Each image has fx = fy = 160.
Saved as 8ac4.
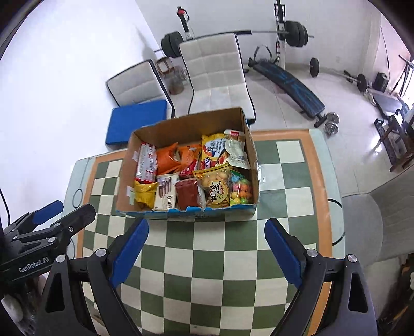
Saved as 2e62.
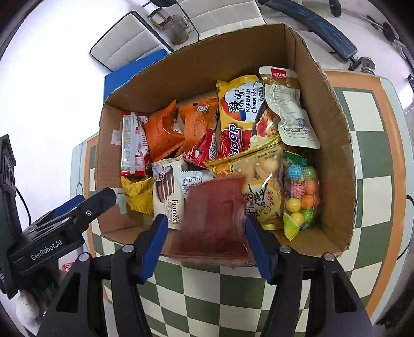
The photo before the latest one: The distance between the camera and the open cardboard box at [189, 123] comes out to four hundred fifty-one millimetres.
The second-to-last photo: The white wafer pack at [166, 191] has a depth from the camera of four hundred thirty-seven millimetres.
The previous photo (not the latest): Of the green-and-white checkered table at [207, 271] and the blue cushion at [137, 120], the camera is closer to the green-and-white checkered table.
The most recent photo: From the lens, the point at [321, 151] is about one hundred fifty-four millimetres away.
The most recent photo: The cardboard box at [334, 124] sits one hundred eleven millimetres from the camera.
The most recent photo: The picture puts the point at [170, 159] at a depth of two hundred sixty millimetres.
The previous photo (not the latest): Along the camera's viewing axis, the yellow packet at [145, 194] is four hundred twenty-seven millimetres out.
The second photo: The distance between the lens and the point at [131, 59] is seven hundred thirty millimetres.
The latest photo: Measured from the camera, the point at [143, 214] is three hundred twenty-four millimetres away.
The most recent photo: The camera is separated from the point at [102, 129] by two hundred fifty-seven millimetres.
